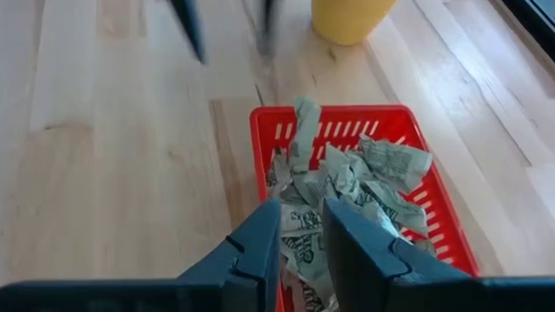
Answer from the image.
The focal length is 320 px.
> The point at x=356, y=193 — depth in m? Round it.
0.19
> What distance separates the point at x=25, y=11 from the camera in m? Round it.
0.29
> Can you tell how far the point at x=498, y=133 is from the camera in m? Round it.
0.31
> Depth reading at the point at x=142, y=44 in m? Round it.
0.29
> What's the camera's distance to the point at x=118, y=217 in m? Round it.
0.21
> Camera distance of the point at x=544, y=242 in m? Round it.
0.25
